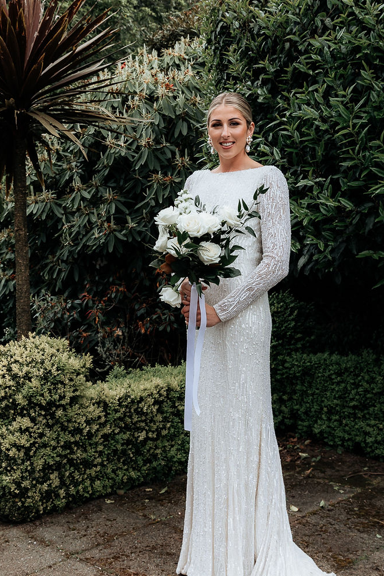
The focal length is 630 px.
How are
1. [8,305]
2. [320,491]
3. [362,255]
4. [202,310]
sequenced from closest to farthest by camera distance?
[202,310], [362,255], [320,491], [8,305]

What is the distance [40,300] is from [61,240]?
760 millimetres

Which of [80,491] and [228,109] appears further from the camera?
[80,491]

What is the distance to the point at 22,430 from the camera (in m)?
4.19

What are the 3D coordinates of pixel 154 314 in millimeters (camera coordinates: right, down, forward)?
(-386, 263, 6570)

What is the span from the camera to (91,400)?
4478 mm

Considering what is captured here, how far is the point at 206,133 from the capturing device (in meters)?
6.15

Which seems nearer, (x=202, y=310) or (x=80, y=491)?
(x=202, y=310)

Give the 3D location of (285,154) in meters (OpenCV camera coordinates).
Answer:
(0.70, -1.00, 4.64)

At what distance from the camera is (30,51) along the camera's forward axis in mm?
4684

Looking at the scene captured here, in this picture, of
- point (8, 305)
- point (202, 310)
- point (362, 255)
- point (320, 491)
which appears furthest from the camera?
point (8, 305)

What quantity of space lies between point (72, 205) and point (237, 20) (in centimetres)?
273

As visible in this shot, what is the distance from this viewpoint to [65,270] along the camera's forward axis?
6.85 meters

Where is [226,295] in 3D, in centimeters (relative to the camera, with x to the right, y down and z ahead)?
(18, 3, 317)

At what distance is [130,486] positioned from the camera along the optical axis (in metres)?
4.82

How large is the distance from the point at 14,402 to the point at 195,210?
201cm

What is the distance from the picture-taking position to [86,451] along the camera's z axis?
4.48 m

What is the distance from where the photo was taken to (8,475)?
13.6ft

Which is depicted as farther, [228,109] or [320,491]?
[320,491]

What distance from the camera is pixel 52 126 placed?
457 cm

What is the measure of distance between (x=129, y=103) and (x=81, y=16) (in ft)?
26.9

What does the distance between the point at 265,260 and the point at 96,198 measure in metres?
3.89

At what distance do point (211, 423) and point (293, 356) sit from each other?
2.78 meters
